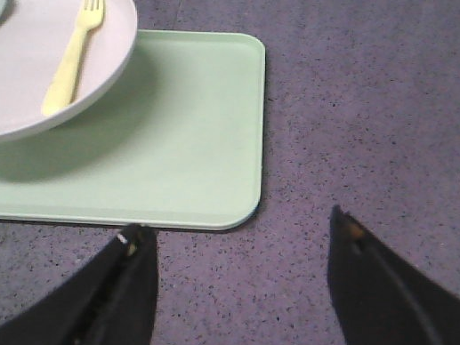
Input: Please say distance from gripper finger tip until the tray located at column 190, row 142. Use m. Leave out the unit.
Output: 0.287
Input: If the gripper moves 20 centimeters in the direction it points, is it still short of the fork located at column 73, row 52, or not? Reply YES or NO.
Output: YES
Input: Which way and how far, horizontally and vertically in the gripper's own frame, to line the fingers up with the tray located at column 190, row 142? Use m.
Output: left 0.042; down 0.079
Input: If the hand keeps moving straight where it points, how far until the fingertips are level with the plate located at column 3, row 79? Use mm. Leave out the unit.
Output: 344
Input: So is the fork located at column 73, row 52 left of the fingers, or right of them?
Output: left
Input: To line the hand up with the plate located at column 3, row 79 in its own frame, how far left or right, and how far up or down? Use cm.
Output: left 24.0; down 3.8
